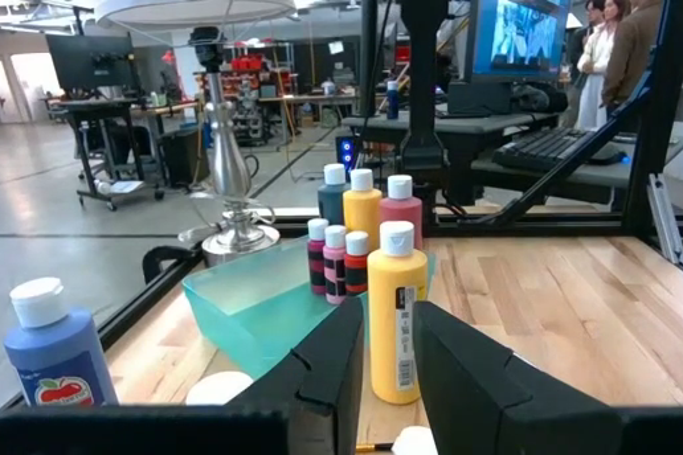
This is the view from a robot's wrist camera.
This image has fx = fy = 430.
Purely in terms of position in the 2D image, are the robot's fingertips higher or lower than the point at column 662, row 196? lower
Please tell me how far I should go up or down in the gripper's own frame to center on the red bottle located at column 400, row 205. down: 2.7 inches
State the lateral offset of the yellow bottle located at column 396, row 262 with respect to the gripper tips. right: 1.1 inches
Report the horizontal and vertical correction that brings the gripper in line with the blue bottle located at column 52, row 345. left: 7.8 inches and down: 3.8 inches
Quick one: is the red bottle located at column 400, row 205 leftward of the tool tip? no
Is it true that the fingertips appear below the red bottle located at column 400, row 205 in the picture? yes
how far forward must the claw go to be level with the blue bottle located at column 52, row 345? 5.2 inches
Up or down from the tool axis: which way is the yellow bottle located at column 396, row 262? down
